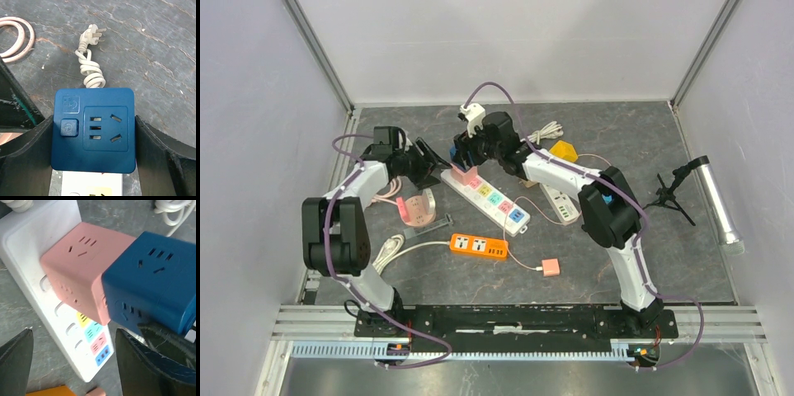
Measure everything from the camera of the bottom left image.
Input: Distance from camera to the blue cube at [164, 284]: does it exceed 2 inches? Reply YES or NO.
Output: YES
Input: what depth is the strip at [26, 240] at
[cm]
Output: Approximately 16.1 centimetres
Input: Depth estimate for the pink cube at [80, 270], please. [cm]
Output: Approximately 15.3 centimetres
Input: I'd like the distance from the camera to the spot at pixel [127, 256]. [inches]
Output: Approximately 5.8 inches
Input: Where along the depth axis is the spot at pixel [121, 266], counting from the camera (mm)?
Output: Approximately 144 millimetres
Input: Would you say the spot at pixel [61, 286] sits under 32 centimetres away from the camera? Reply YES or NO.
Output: YES
